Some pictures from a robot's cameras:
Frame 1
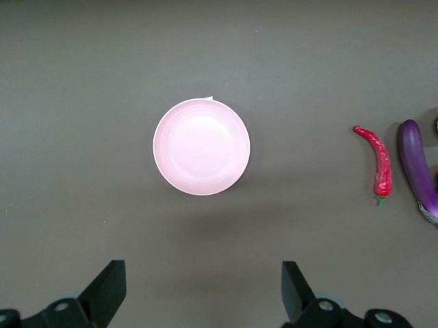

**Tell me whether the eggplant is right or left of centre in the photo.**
right

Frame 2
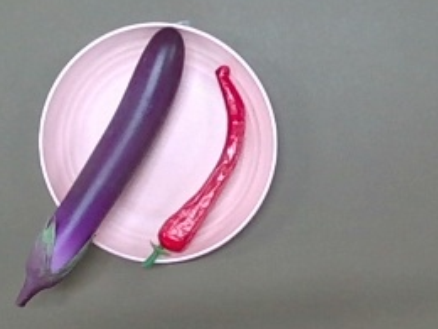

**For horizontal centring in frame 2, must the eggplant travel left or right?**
right

